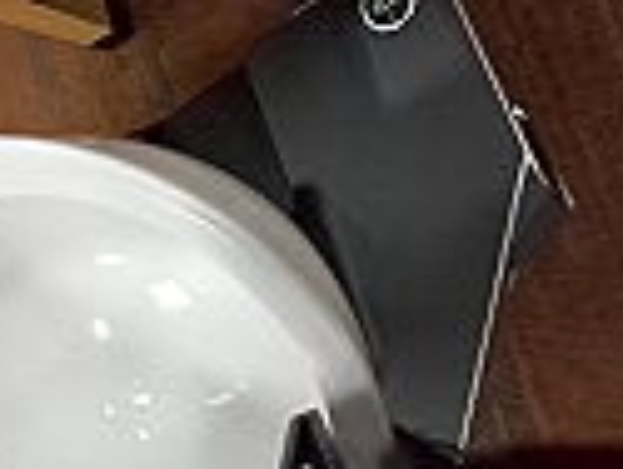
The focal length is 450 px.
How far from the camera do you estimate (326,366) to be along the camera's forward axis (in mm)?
123

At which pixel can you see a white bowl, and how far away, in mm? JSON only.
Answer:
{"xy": [92, 311], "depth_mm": 157}

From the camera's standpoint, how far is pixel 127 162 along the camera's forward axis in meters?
0.120

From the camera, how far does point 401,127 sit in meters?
0.454

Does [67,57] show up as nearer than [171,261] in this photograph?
No

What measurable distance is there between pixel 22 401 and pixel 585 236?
71.4 cm

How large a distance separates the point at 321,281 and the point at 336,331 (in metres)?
0.016

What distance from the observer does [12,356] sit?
0.149 metres

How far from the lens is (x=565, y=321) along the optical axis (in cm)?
69.7

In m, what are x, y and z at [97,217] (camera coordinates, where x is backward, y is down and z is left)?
(-0.144, -0.006, 0.071)

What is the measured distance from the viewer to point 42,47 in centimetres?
100.7

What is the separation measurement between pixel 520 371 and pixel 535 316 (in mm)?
93

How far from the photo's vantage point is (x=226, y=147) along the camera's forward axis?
1.869 feet

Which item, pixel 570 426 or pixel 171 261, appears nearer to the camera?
pixel 171 261

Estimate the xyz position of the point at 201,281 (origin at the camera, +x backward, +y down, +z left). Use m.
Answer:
(-0.156, 0.017, 0.039)

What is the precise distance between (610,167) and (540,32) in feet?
0.679

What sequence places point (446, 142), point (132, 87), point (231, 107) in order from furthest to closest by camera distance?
point (132, 87)
point (231, 107)
point (446, 142)

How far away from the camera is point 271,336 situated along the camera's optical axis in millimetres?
155
